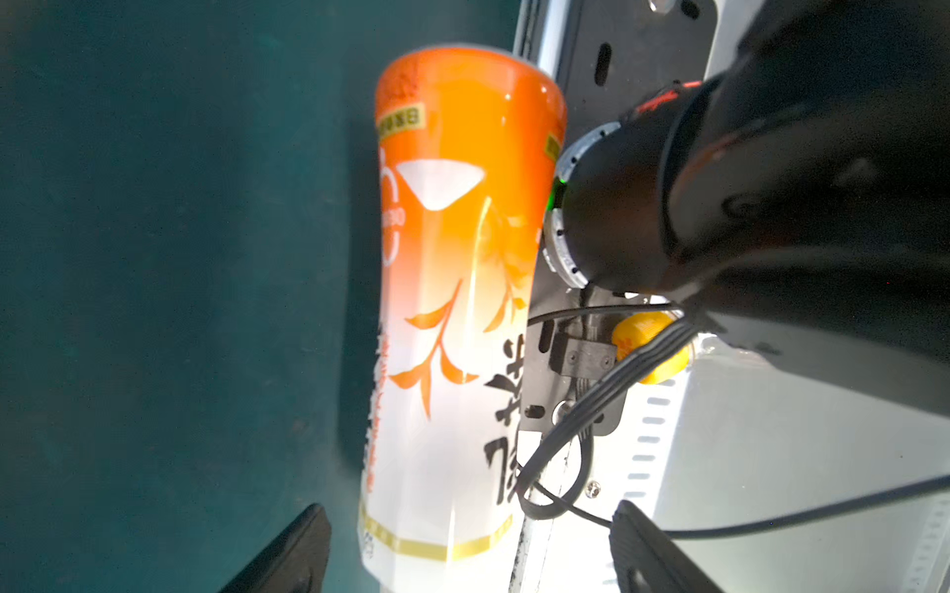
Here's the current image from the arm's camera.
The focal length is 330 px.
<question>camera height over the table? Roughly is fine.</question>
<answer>14cm.</answer>
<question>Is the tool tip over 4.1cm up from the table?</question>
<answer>Yes.</answer>
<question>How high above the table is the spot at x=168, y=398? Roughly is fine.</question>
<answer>0cm.</answer>
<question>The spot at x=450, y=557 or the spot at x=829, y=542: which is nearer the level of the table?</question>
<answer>The spot at x=829, y=542.</answer>
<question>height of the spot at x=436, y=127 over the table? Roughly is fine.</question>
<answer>5cm.</answer>
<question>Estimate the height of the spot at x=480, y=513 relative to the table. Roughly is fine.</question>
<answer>6cm.</answer>
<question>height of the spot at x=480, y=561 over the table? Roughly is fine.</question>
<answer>6cm.</answer>
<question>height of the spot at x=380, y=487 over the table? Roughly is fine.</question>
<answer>4cm.</answer>
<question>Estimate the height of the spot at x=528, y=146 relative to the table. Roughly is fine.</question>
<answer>5cm.</answer>
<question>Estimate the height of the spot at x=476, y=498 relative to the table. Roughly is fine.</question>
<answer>6cm.</answer>
